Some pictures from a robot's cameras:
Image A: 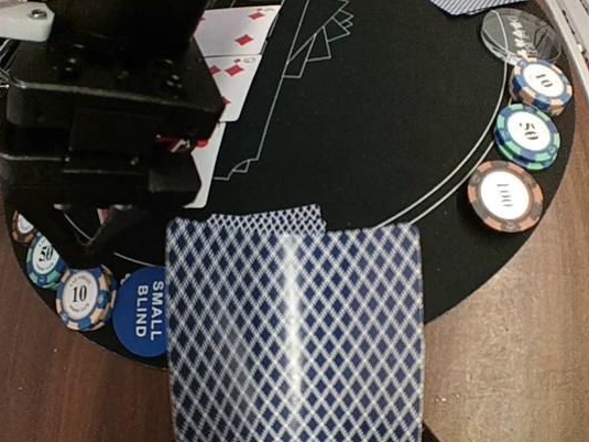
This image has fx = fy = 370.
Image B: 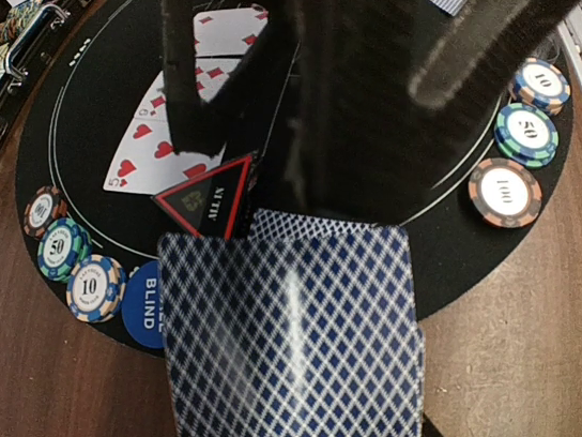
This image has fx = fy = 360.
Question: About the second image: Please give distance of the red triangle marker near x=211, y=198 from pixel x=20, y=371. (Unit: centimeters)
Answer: 18.7

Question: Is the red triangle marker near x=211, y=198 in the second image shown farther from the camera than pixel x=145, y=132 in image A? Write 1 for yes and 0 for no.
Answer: 1

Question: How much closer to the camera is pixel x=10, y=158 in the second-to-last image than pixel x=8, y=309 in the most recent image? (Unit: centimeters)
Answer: 13.1

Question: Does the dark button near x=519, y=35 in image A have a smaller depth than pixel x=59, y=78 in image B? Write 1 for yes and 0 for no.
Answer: 1

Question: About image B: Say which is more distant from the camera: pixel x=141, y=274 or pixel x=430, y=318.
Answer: pixel x=141, y=274

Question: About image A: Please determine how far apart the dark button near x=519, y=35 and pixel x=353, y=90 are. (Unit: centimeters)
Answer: 13.4

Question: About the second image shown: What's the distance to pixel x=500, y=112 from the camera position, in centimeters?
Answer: 18.0

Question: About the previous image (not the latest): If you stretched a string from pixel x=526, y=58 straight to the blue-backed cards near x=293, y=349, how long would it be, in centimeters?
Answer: 22.9

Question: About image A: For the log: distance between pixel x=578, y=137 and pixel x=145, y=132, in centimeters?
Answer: 23.3

